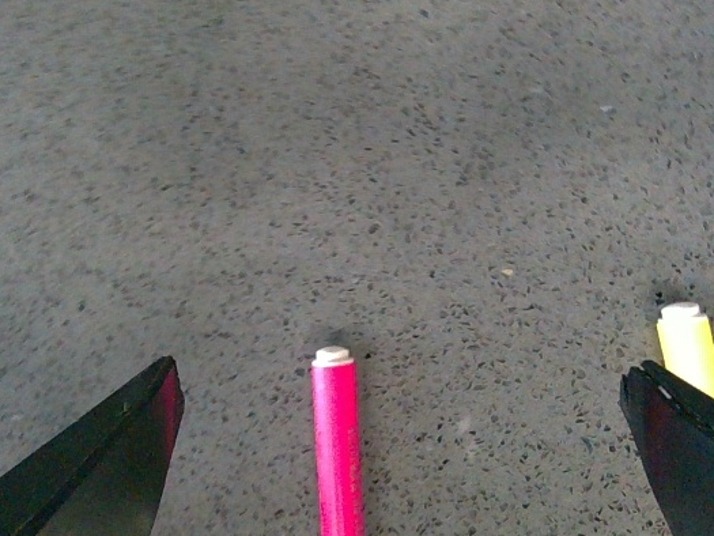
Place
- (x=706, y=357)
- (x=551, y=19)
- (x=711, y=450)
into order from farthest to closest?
(x=551, y=19) > (x=706, y=357) > (x=711, y=450)

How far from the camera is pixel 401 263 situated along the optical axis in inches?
7.96

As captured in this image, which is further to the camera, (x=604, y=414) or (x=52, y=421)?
(x=52, y=421)

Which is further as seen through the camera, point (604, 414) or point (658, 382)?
point (604, 414)

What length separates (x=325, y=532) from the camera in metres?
0.193

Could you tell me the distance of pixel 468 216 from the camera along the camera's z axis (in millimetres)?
200

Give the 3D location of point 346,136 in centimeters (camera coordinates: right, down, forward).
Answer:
(-0.4, -5.0, 20.7)

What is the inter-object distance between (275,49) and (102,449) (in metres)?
0.177

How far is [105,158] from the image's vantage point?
21.9cm

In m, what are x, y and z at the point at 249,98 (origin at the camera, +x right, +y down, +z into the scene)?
(-0.043, -0.067, 0.212)

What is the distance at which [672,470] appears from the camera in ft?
0.285

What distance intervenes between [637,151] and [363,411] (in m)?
0.136

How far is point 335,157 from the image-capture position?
207mm

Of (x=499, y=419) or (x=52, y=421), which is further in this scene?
(x=52, y=421)

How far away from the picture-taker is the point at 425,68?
8.04 inches

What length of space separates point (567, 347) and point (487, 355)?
0.028 meters

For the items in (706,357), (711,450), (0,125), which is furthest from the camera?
(0,125)

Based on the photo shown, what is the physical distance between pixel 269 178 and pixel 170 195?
0.041m

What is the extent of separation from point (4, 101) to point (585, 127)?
237mm

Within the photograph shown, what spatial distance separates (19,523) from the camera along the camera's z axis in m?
0.062

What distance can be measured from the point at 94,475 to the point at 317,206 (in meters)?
0.145

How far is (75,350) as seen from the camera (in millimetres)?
217

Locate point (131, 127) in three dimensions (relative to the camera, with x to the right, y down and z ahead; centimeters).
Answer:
(-9.2, -5.8, 21.8)
